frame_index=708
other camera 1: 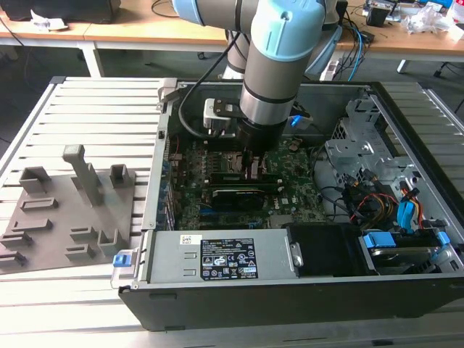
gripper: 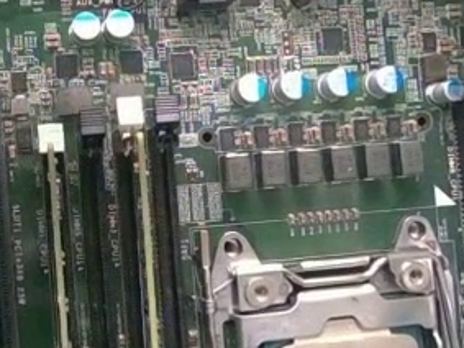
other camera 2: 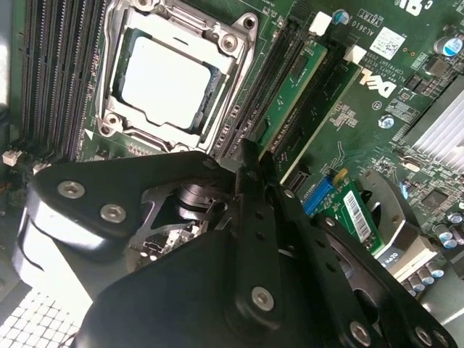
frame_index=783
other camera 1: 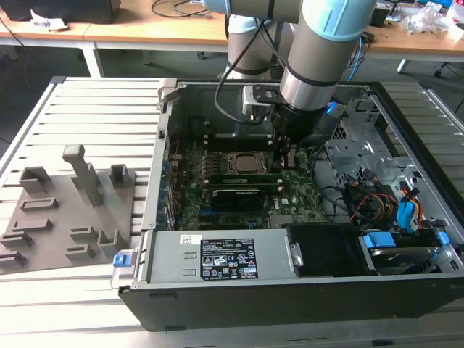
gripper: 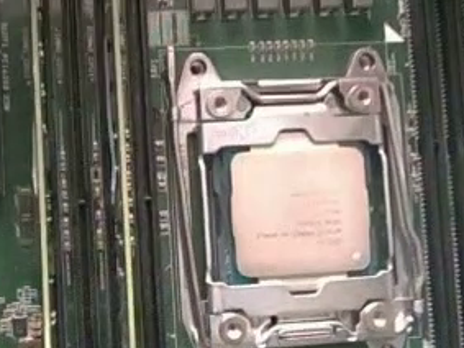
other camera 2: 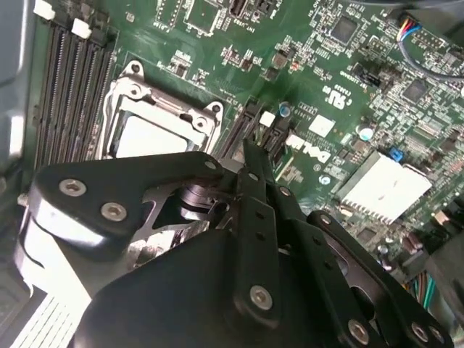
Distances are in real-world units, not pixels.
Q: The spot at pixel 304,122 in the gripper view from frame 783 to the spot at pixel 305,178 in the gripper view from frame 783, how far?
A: ~0.017m
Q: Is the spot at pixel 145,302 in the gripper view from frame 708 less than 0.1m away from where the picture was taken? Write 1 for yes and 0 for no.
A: 0
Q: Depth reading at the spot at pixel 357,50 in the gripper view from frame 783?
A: ~0.221m
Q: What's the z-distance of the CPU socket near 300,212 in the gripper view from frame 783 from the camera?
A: ~0.209m
